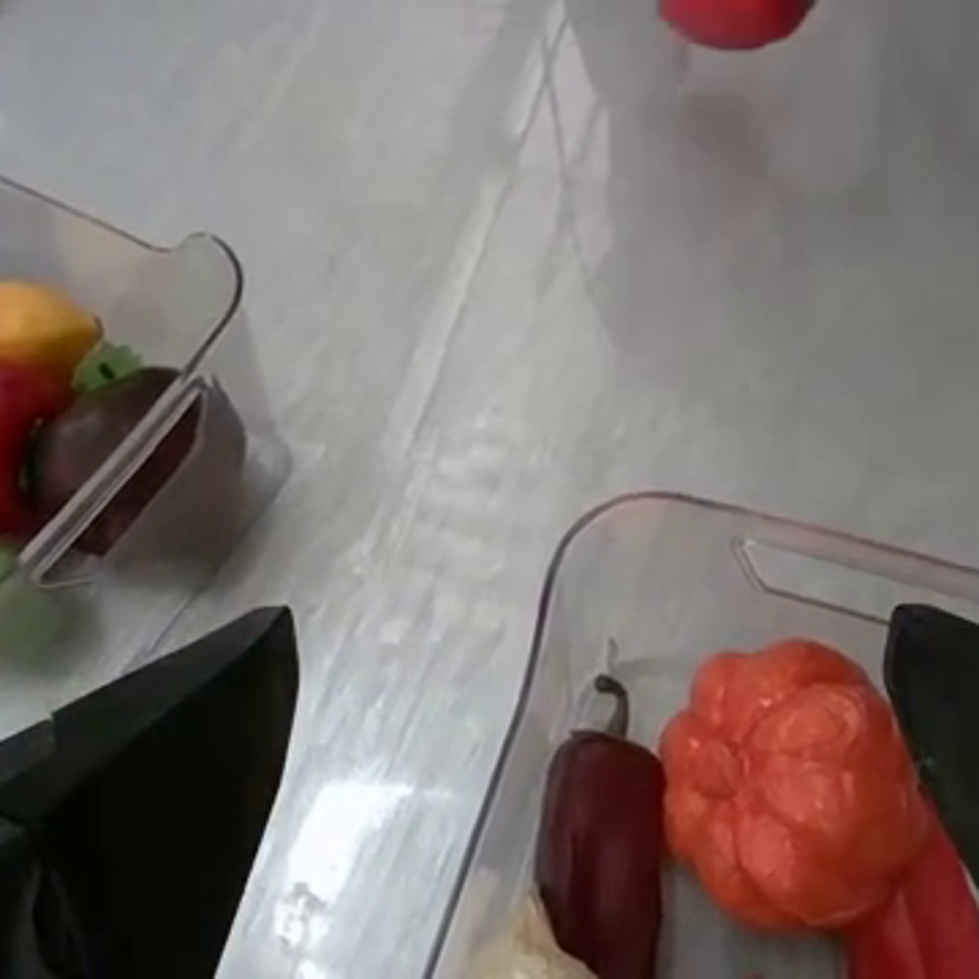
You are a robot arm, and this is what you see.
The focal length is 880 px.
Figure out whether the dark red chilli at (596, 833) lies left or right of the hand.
right
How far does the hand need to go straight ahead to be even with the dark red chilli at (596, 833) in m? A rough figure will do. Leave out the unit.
0.13
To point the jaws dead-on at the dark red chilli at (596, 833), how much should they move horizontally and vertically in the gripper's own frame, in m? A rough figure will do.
0.02 right, then 0.14 down
